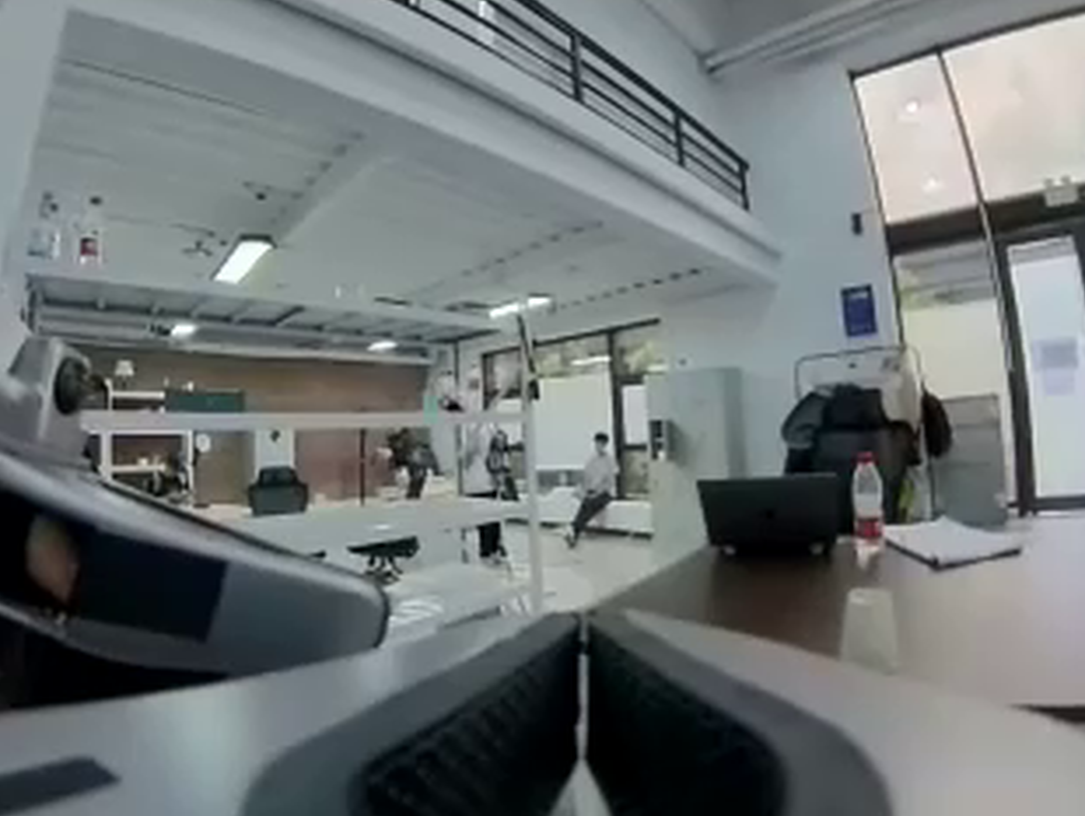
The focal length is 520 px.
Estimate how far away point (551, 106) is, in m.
2.537
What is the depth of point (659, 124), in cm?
399.5
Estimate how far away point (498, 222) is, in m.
3.792
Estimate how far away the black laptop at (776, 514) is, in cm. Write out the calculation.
Real span ~ 30.3 cm
Opposite edges: (705, 514), (841, 514)
Span in the image = 841 - 705 = 136 px
Depth = focal length * real span / span in the image = 520 * 30.3 / 136 = 115.9 cm
